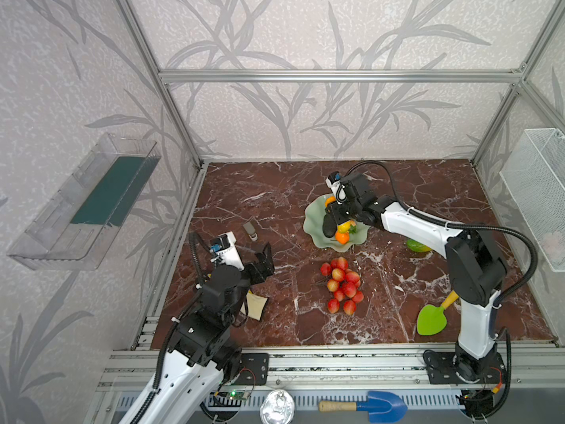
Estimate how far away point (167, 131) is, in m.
1.061
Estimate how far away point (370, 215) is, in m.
0.690
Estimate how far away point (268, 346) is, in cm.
79.6
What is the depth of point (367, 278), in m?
0.920
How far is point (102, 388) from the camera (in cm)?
73.9
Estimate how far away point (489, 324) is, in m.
0.578
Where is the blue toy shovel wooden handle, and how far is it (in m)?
(380, 407), 0.706 m
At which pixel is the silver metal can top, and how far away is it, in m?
(277, 406), 0.661 m
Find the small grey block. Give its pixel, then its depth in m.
(250, 230), 0.986 m
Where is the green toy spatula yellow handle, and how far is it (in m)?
(431, 320), 0.834 m
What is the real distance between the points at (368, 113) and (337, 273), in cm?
60.9
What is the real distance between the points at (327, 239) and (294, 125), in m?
0.468
